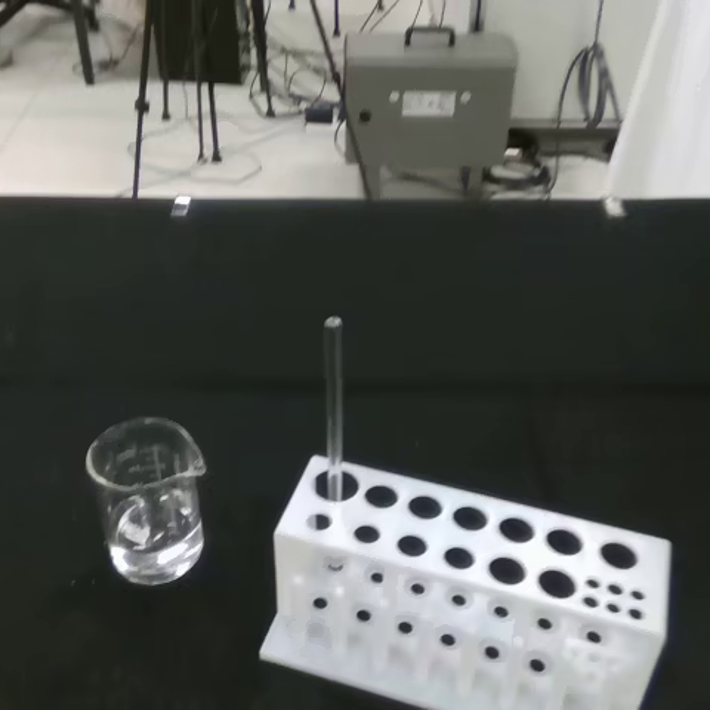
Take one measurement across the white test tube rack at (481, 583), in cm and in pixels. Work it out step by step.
Actual span ~ 22.7 cm
Edges: (274, 557), (660, 652)
Span in pixels = sqrt((660 - 274)**2 + (652 - 557)**2) = 398 px
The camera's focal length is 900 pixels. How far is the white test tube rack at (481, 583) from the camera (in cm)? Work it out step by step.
Depth = focal length * actual span / span in pixels = 900 * 22.7 / 398 = 51.3 cm
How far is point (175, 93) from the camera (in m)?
3.197
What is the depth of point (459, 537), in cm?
54.2
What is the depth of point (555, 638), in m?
0.522
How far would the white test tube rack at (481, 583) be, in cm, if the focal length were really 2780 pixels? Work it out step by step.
Depth = focal length * actual span / span in pixels = 2780 * 22.7 / 398 = 158.6 cm
